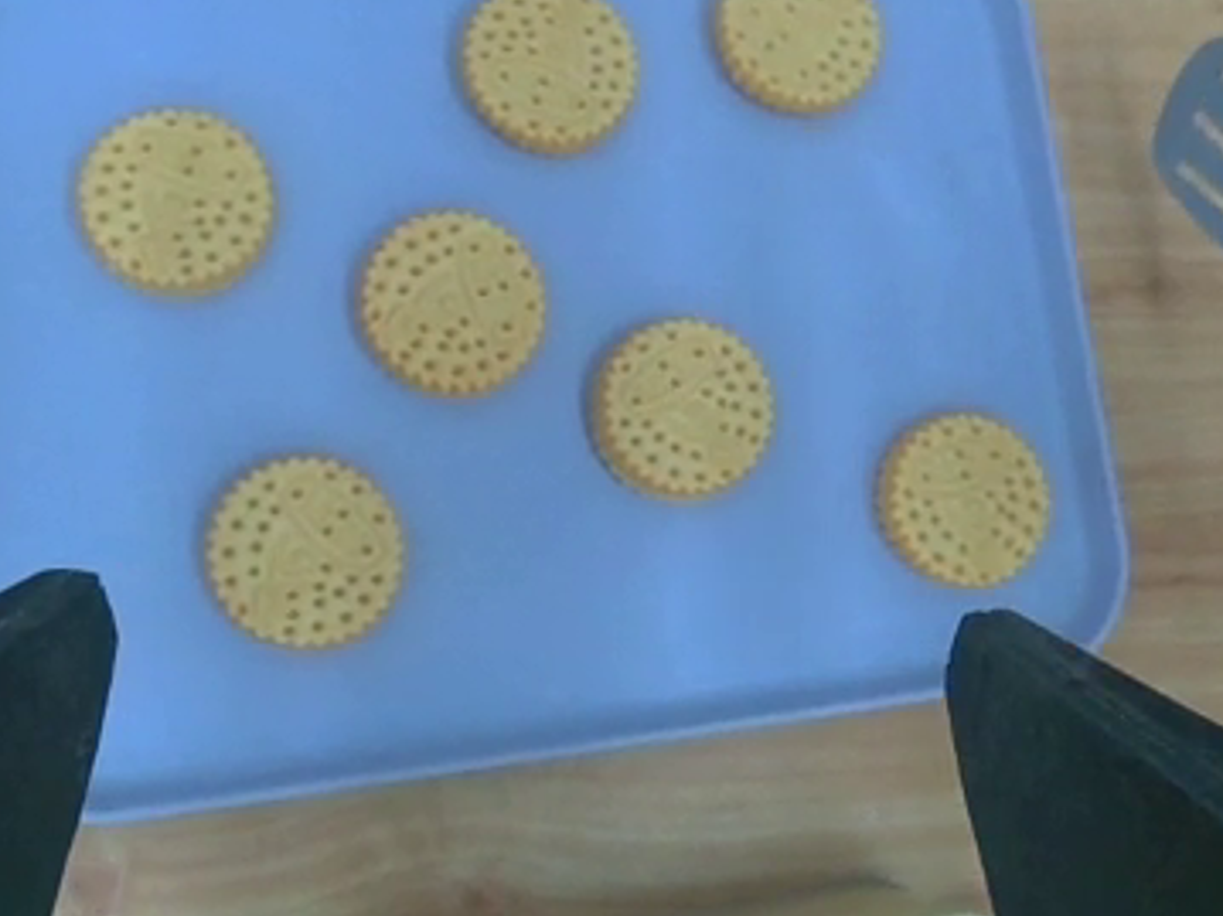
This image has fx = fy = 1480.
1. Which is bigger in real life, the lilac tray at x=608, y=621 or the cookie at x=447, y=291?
lilac tray
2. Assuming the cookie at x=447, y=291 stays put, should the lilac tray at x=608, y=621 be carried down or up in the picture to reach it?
up
